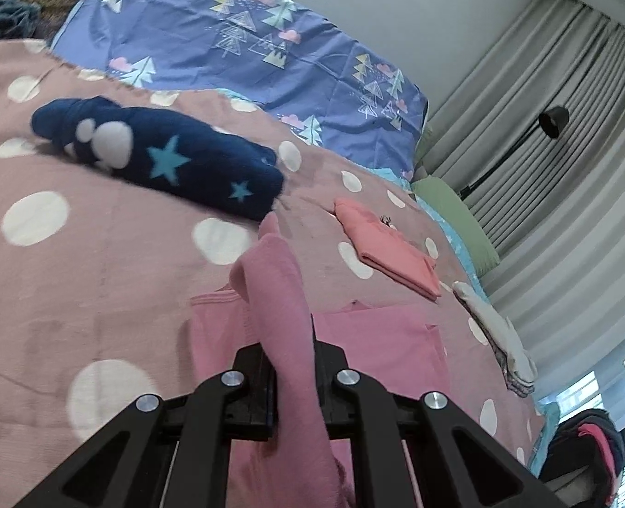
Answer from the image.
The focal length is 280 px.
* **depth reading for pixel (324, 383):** 8.1 centimeters
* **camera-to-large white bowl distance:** large white bowl not found
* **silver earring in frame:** no
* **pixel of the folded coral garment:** (392, 247)
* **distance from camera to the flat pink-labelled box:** not visible
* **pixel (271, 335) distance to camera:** 9.2 centimeters
